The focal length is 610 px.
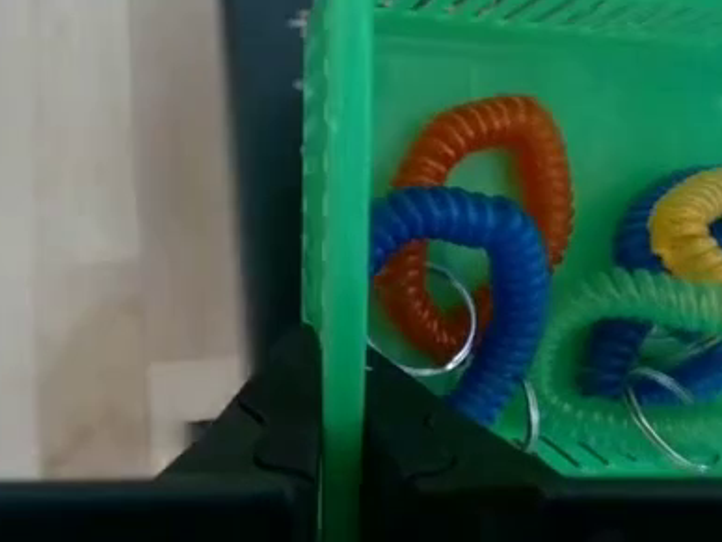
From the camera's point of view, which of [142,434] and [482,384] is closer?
[482,384]

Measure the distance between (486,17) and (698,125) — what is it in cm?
7.4

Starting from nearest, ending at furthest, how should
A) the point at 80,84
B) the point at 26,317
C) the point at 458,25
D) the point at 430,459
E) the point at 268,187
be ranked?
the point at 430,459, the point at 268,187, the point at 458,25, the point at 26,317, the point at 80,84

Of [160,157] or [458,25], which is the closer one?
[458,25]

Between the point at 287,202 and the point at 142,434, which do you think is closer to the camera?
the point at 287,202

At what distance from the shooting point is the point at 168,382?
0.267 metres

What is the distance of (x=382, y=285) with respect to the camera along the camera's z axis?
0.151 meters

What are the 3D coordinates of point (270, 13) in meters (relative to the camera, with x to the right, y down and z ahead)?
(-0.022, -0.063, 0.145)

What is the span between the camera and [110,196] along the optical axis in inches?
10.52

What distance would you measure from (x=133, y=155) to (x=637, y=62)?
207 mm

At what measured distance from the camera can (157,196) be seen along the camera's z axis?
0.906 ft

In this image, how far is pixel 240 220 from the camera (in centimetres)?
13.9

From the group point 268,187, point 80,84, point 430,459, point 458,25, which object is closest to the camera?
point 430,459

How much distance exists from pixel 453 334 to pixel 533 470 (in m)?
0.095

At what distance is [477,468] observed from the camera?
63 mm

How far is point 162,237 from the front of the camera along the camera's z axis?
0.902 ft

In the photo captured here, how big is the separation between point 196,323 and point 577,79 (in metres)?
0.185

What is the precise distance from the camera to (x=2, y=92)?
25.4cm

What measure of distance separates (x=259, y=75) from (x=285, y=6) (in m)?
0.020

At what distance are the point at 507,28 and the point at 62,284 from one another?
0.205m

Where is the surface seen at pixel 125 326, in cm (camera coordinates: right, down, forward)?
(-10.7, 2.5, 26.2)

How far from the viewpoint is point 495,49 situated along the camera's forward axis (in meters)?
0.170

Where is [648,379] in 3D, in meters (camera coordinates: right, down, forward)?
(0.073, 0.028, 0.170)
